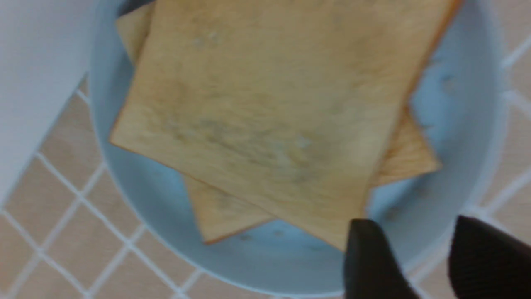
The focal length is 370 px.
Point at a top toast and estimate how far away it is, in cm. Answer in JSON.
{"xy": [269, 104], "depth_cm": 16.5}
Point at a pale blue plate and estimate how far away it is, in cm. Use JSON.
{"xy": [456, 104], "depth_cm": 16.8}
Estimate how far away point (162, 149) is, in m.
0.17
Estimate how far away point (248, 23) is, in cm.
16.5
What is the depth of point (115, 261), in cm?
22.0
